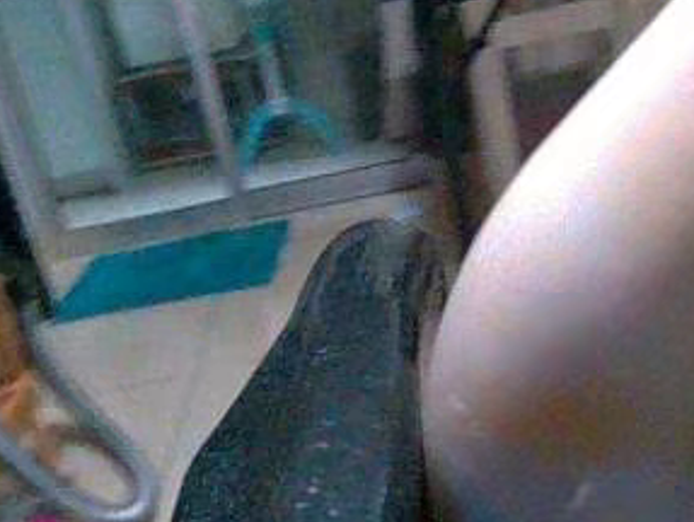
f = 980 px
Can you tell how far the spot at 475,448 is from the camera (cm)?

6.3 cm

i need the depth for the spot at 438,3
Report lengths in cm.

120.8 cm

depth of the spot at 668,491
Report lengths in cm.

6.1 cm

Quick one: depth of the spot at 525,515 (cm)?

6.4 cm

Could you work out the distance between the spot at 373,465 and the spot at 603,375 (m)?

0.015 m

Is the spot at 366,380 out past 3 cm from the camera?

yep

